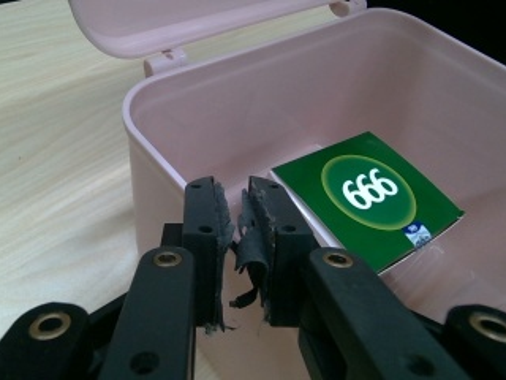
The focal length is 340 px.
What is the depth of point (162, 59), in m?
0.155
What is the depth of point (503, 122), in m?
0.212
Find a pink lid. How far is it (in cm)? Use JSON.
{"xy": [133, 27], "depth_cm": 15.1}
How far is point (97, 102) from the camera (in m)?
0.326
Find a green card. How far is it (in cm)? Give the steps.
Pixel: (378, 203)
Edge pixels: (324, 149), (420, 246)
Size in pixels = sqrt((420 - 324)**2 + (246 - 149)**2) = 136 px
Real size ~ 7.4 cm
Depth = focal length * real size / size in pixels = 340 * 7.4 / 136 = 18.5 cm
